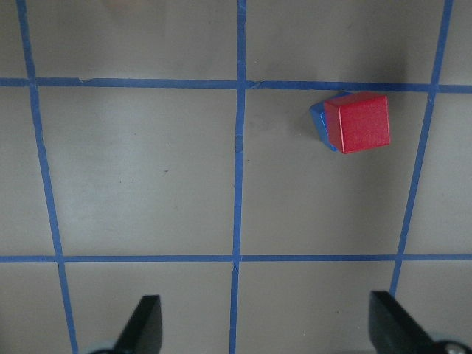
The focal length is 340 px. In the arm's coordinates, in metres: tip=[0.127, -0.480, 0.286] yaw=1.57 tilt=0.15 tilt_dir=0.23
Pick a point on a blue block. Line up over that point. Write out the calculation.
Blue block: pixel (317, 110)
Spot straight below the gripper: (238, 163)
Offset right in the image ≈ 0.092 m
Offset up in the image ≈ 0.067 m
Image right, in the arm's axes = (cos(yaw), sin(yaw)) = (cos(1.57), sin(1.57)) = (0.001, 1.000)
Image up, in the arm's axes = (-sin(yaw), cos(yaw)) = (-1.000, 0.001)
Move = offset right · image right + offset up · image up = 0.092 · (0.001, 1.000) + 0.067 · (-1.000, 0.001) = (-0.067, 0.092) m
Goal = tip + move = (0.127, -0.480) + (-0.067, 0.092) = (0.060, -0.388) m
Length of the move = √((-0.067)² + 0.092²) = 0.114 m
Lined up before the move (within 0.02 m)? 0.114 ≥ 0.02, so no
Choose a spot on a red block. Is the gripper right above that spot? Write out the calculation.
Red block: pixel (358, 116)
Spot straight below the gripper: (238, 163)
Offset right in the image ≈ 0.113 m
Offset up in the image ≈ 0.066 m
Image right, in the arm's axes = (cos(yaw), sin(yaw)) = (cos(1.57), sin(1.57)) = (0.001, 1.000)
Image up, in the arm's axes = (-sin(yaw), cos(yaw)) = (-1.000, 0.001)
Move = offset right · image right + offset up · image up = 0.113 · (0.001, 1.000) + 0.066 · (-1.000, 0.001) = (-0.066, 0.113) m
Goal = tip + move = (0.127, -0.480) + (-0.066, 0.113) = (0.061, -0.367) m
Length of the move = √((-0.066)² + 0.113²) = 0.131 m
Lined up (within 0.02 m)? 0.131 ≥ 0.02, so no
